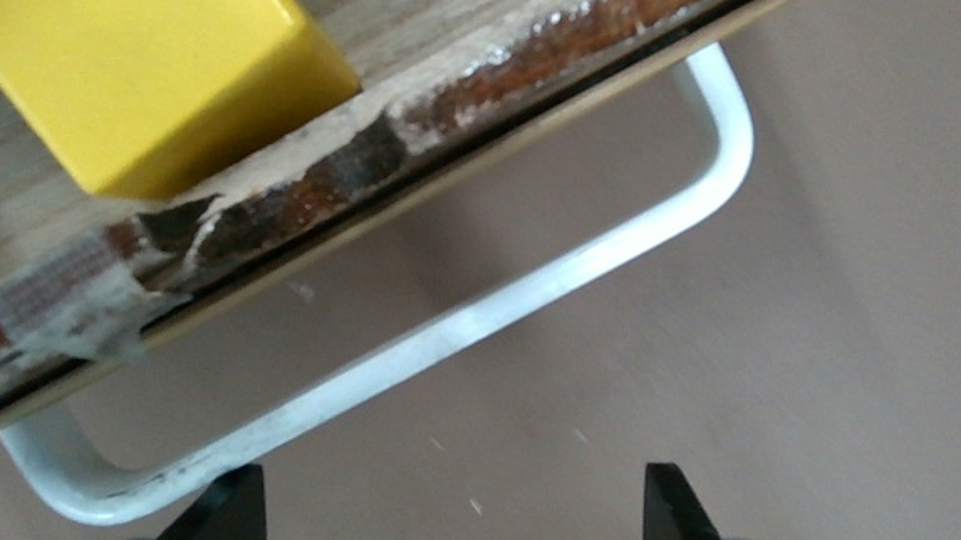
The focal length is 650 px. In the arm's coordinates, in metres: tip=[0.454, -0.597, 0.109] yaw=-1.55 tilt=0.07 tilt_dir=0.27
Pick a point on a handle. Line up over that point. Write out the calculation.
Handle: pixel (94, 492)
Where the gripper would land: (475, 391)
Error right in the picture: about -0.096 m
Error up in the picture: about 0.000 m
Picture right, in the arm's axes = (cos(yaw), sin(yaw)) = (cos(-1.55), sin(-1.55)) = (0.021, -1.000)
Picture up, in the arm's axes = (-sin(yaw), cos(yaw)) = (1.000, 0.021)
Move = error right * picture right + error up * picture up = -0.096 * (0.021, -1.000) + 0.000 * (1.000, 0.021) = (-0.002, 0.096) m
Target = tip + move = (0.454, -0.597) + (-0.002, 0.096) = (0.452, -0.501) m
Distance to move = sqrt((-0.002)^2 + 0.096^2) = 0.096 m
Lined up before the move (within 0.02 m)? 0.096 >= 0.02, so no
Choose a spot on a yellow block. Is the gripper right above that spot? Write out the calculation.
Yellow block: pixel (116, 5)
Where the gripper would land: (475, 391)
Error right in the picture: about -0.055 m
Error up in the picture: about 0.108 m
Picture right, in the arm's axes = (cos(yaw), sin(yaw)) = (cos(-1.55), sin(-1.55)) = (0.021, -1.000)
Picture up, in the arm's axes = (-sin(yaw), cos(yaw)) = (1.000, 0.021)
Move = error right * picture right + error up * picture up = -0.055 * (0.021, -1.000) + 0.108 * (1.000, 0.021) = (0.107, 0.057) m
Target = tip + move = (0.454, -0.597) + (0.107, 0.057) = (0.561, -0.540) m
Distance to move = sqrt(0.107^2 + 0.057^2) = 0.121 m
Lined up (within 0.02 m)? 0.121 >= 0.02, so no
